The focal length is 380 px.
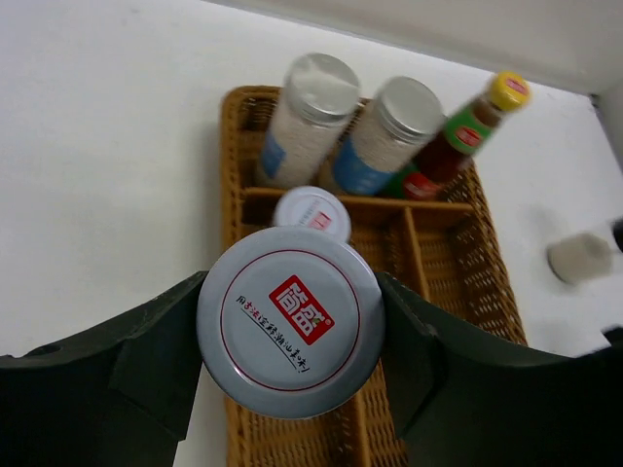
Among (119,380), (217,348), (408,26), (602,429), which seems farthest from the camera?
(408,26)

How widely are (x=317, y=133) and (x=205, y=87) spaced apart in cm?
21.2

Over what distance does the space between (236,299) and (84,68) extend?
409 mm

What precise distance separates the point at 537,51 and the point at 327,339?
29.07 inches

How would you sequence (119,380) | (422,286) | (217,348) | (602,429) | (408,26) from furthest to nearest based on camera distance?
(408,26), (422,286), (217,348), (119,380), (602,429)

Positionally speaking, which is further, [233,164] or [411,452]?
[233,164]

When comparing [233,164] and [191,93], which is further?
[191,93]

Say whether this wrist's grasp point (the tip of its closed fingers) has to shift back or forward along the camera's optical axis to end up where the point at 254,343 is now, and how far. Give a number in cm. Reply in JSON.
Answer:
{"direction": "back", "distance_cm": 3.6}

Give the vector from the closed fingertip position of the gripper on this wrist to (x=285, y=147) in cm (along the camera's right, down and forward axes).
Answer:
(-1.1, -9.4, 17.3)

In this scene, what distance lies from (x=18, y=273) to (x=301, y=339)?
0.309m

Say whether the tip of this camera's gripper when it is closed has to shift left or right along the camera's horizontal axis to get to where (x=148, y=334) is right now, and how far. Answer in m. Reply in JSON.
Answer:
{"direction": "left", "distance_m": 0.032}

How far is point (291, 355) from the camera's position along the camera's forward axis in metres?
0.113

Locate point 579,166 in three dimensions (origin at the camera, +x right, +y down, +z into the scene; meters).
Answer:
(0.456, -0.119, 0.621)

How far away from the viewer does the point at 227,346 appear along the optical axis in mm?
113

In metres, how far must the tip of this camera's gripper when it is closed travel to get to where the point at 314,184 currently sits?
0.277

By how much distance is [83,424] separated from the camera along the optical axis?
0.215ft

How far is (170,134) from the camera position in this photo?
1.326 feet

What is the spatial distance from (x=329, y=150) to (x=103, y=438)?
289 mm

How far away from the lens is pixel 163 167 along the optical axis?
1.271 feet

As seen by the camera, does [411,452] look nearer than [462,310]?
Yes

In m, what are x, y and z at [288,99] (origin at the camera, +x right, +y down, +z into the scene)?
(-0.012, -0.105, 0.285)

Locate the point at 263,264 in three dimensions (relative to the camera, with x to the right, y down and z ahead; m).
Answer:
(-0.013, 0.008, 0.117)

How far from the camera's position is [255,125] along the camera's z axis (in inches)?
16.43

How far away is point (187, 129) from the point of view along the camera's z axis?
412 mm

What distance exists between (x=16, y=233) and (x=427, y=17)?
0.599 metres

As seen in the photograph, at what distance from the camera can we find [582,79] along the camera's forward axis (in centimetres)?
70.3

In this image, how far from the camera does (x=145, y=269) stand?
1.134ft
